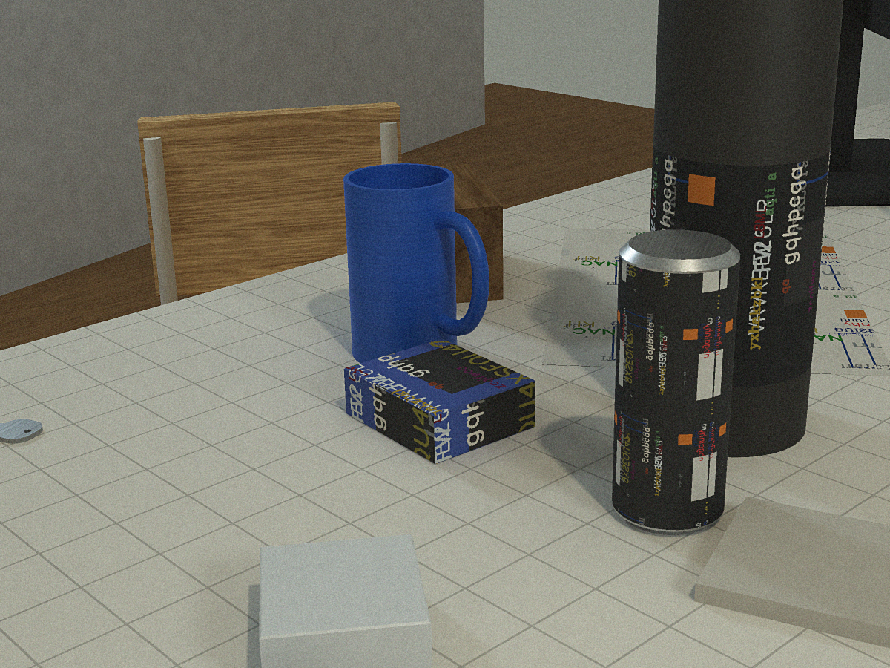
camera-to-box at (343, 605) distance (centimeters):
49.5
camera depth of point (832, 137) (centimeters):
116.6
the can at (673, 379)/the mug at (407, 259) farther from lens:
mug
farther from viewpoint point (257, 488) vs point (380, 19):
point (380, 19)
